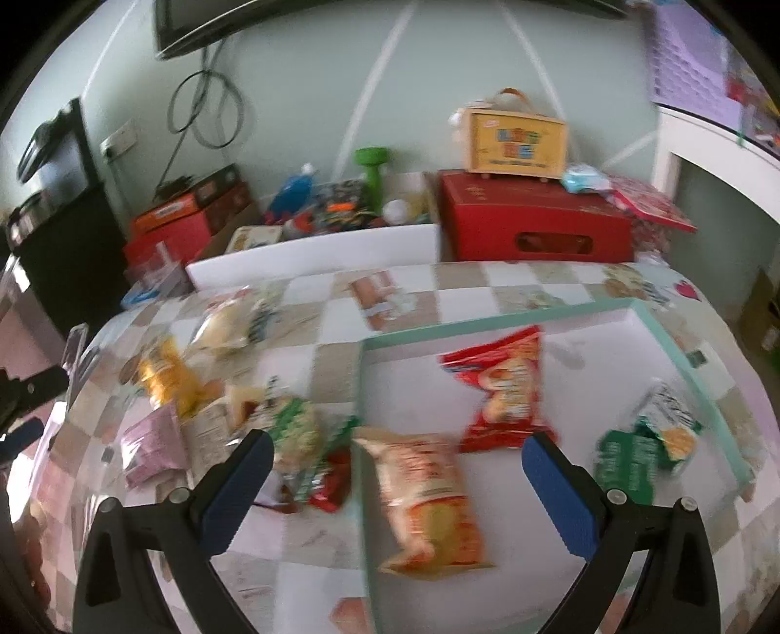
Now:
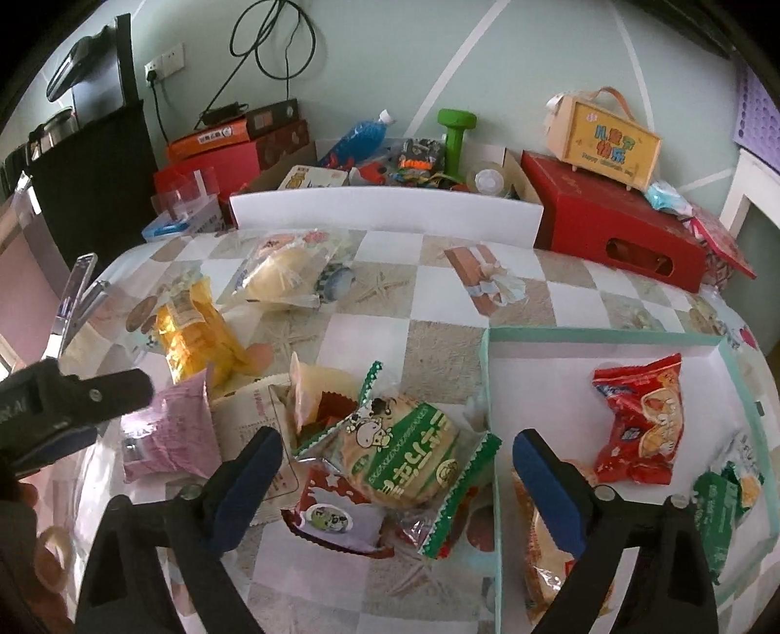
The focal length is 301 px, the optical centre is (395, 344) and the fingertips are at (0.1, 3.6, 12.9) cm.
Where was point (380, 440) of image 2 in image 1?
[267, 424]
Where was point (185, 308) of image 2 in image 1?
[158, 359]
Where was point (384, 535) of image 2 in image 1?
[288, 494]
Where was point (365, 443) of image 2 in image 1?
[259, 426]
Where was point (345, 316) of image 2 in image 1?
[271, 350]
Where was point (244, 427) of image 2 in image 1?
[201, 434]
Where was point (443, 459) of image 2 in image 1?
[304, 431]
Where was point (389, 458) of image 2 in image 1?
[272, 435]
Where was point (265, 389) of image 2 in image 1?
[213, 408]
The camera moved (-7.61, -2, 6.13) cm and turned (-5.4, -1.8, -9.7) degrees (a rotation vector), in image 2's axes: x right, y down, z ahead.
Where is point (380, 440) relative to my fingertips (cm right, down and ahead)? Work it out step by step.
Match in image 1: (267, 424)
Lens distortion: too large to triangulate
Depth by eye ≈ 12.3 cm
Right of the camera ≈ -0.6 cm
Down from the camera ≈ 4.1 cm
From the fingertips = (right, down, depth) - fingertips = (-0.6, 4.1, 12.3) - (0.1, 3.6, 12.9) = (-0.7, 0.5, -0.6) cm
Between the fingers? yes
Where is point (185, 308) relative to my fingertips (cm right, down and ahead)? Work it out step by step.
Match in image 1: (158, 359)
Lens distortion: too large to triangulate
Depth by eye ≈ 17.6 cm
Right of the camera ≈ -15.1 cm
Down from the camera ≈ -2.5 cm
From the fingertips = (right, down, depth) - fingertips = (-15.1, -2.5, 17.6) - (0.1, 3.6, 12.9) = (-15.2, -6.1, 4.7) cm
Between the fingers? no
